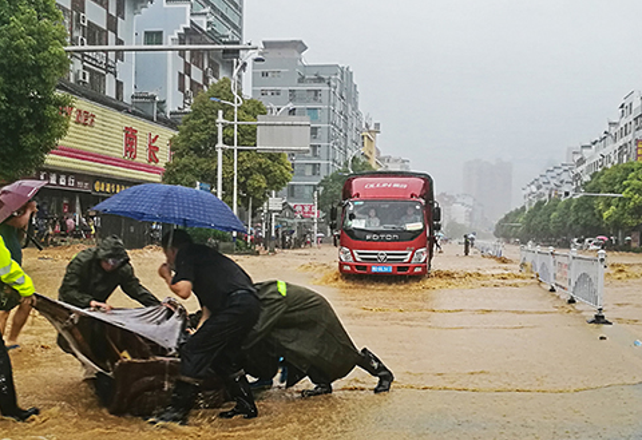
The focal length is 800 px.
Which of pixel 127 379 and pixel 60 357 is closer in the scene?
pixel 127 379

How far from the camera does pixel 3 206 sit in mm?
7740

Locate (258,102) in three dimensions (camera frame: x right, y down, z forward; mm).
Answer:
(-3342, -6325, 43164)

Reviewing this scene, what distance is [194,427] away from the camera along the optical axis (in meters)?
5.35

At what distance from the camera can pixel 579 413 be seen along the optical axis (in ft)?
19.6

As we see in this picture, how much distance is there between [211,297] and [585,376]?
4050mm

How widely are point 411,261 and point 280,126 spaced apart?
15533 mm

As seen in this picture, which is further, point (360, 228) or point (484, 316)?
point (360, 228)

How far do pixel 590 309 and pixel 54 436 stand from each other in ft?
35.4

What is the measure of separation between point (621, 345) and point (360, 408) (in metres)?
4.88

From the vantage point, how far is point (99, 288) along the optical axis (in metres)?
6.80

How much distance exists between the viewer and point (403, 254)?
19.7 m

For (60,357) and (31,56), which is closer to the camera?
(60,357)

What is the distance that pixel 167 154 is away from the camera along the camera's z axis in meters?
43.9

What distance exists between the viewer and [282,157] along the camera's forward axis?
44.2m

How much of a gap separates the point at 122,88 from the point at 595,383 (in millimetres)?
40078

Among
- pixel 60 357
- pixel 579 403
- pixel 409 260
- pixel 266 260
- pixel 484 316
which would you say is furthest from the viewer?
pixel 266 260

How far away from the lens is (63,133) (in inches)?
677

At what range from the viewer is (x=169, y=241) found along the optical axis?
17.8 ft

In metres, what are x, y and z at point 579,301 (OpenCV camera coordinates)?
(4.72, 1.49, 14.68)

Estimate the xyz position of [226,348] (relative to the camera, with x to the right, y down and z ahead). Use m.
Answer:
(-0.63, 0.86, 5.42)

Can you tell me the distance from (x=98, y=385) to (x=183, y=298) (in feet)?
3.70

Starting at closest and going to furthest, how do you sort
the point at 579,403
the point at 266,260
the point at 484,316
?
the point at 579,403 → the point at 484,316 → the point at 266,260
